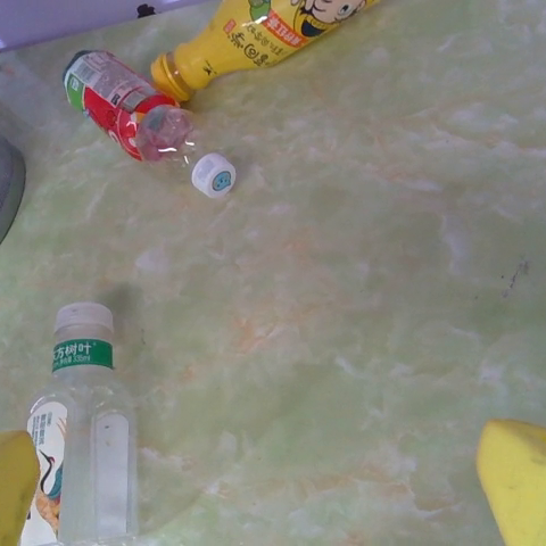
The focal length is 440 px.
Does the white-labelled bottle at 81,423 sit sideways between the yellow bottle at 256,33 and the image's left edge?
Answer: yes
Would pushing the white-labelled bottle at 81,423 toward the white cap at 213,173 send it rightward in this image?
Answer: yes
